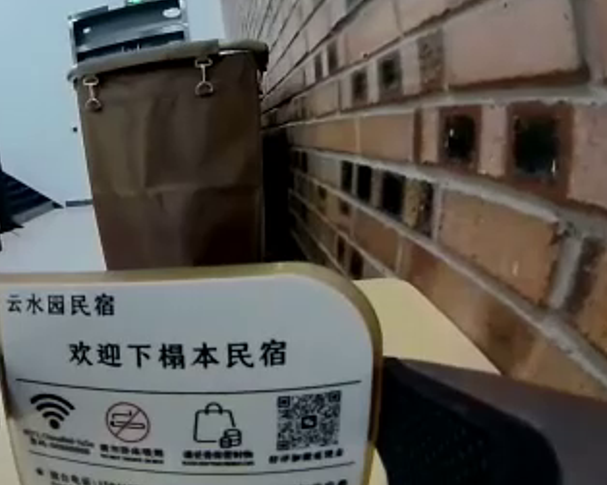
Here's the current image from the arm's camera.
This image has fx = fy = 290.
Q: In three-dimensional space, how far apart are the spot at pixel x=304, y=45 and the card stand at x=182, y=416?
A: 0.64 meters
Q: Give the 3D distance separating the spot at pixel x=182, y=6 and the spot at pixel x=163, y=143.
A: 4.42 meters
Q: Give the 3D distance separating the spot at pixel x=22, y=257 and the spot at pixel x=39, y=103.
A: 3.08 meters
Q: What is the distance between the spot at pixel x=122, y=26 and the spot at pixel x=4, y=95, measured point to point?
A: 2.40 meters
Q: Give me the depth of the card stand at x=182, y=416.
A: 0.07 meters
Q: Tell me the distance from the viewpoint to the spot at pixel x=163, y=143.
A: 0.48 meters
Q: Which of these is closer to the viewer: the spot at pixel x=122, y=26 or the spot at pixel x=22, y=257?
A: the spot at pixel x=22, y=257
